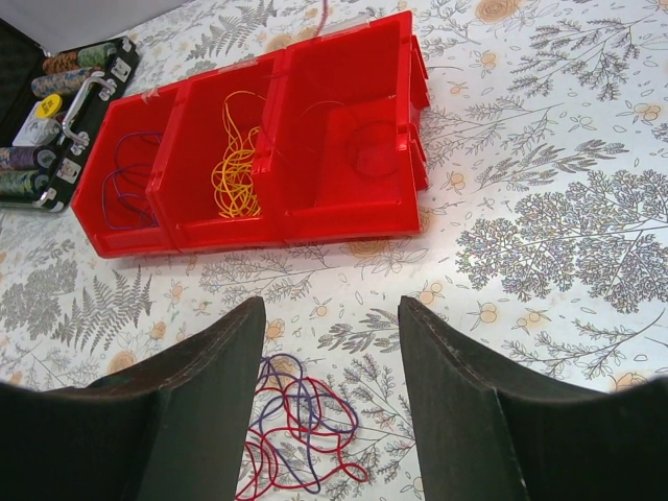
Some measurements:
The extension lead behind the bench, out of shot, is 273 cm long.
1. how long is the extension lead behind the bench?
The extension lead behind the bench is 273 cm long.
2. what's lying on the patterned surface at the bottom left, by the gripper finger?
Tangled red and purple cords
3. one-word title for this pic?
Sorting
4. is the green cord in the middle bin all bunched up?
The cord in the middle bin is bunched up, but it's yellow, not green.
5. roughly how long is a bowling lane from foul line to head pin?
About 60 feet (18.3 m)
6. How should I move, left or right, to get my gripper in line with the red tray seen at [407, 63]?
right
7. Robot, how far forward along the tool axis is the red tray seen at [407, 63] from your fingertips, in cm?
23.2 cm
